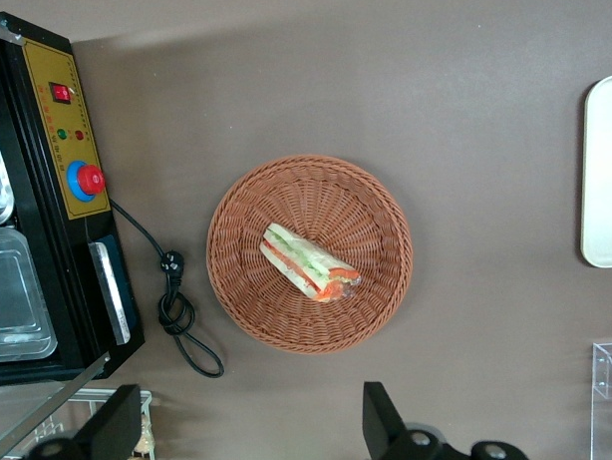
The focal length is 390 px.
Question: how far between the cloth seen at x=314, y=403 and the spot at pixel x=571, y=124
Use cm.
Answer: I can't see the cloth here.

Question: Locate the sandwich and estimate the distance from the camera (cm).
Answer: x=311, y=261, 49.4 centimeters

